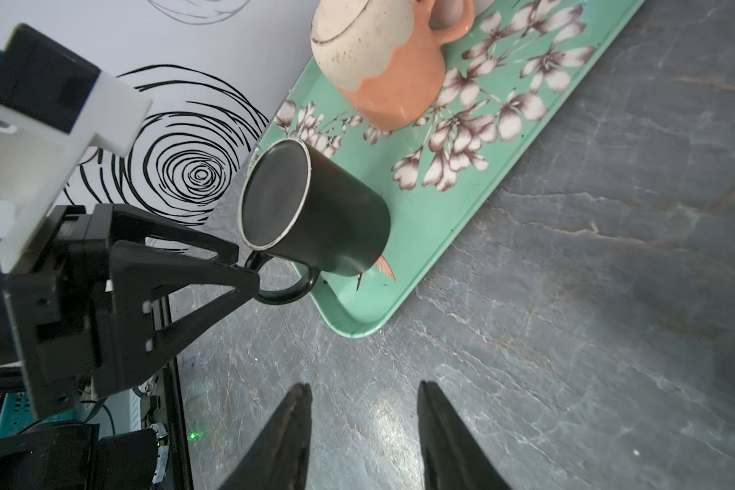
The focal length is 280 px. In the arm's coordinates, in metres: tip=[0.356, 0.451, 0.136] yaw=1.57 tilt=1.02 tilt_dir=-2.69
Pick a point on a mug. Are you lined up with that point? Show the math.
Mug: pixel (318, 219)
Where the gripper would land, going straight down: (468, 379)
Offset right in the picture ≈ -0.058 m
Offset up in the picture ≈ 0.091 m
Picture right, in the arm's axes = (cos(yaw), sin(yaw)) = (cos(1.57), sin(1.57)) = (0.001, 1.000)
Picture up, in the arm's axes = (-sin(yaw), cos(yaw)) = (-1.000, 0.001)
Move = offset right × picture right + offset up × picture up = -0.058 × (0.001, 1.000) + 0.091 × (-1.000, 0.001) = (-0.091, -0.058) m
New position = tip + move = (0.356, 0.451) + (-0.091, -0.058) = (0.265, 0.393) m
Length of the move = √((-0.091)² + (-0.058)²) = 0.108 m
Lined up (within 0.02 m)? 0.108 ≥ 0.02, so no
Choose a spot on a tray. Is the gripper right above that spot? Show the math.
Tray: pixel (428, 228)
Where the gripper would land, going straight down: (468, 379)
Offset right in the picture ≈ -0.014 m
Offset up in the picture ≈ 0.101 m
Picture right, in the arm's axes = (cos(yaw), sin(yaw)) = (cos(1.57), sin(1.57)) = (0.001, 1.000)
Picture up, in the arm's axes = (-sin(yaw), cos(yaw)) = (-1.000, 0.001)
Move = offset right × picture right + offset up × picture up = -0.014 × (0.001, 1.000) + 0.101 × (-1.000, 0.001) = (-0.101, -0.014) m
New position = tip + move = (0.356, 0.451) + (-0.101, -0.014) = (0.255, 0.437) m
Length of the move = √((-0.101)² + (-0.014)²) = 0.102 m
Lined up (within 0.02 m)? 0.102 ≥ 0.02, so no
